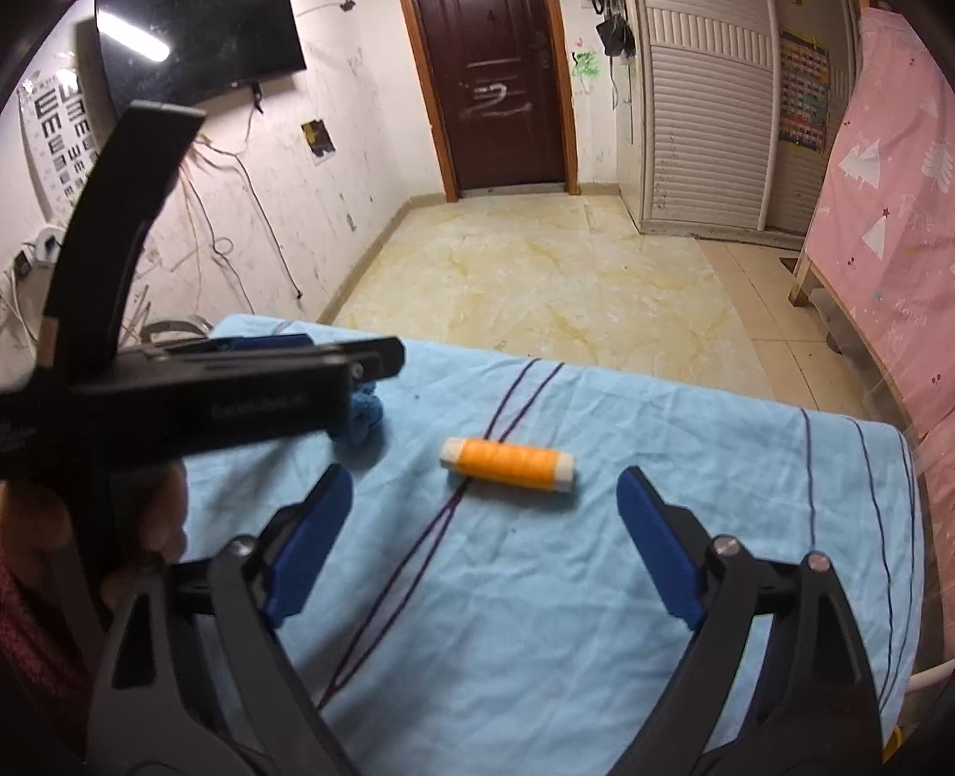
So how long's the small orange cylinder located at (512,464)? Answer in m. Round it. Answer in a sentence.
I'd put the small orange cylinder located at (512,464) at 0.06 metres.
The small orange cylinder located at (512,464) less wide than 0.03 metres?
yes
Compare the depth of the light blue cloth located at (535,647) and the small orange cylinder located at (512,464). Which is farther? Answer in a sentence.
My answer is the small orange cylinder.
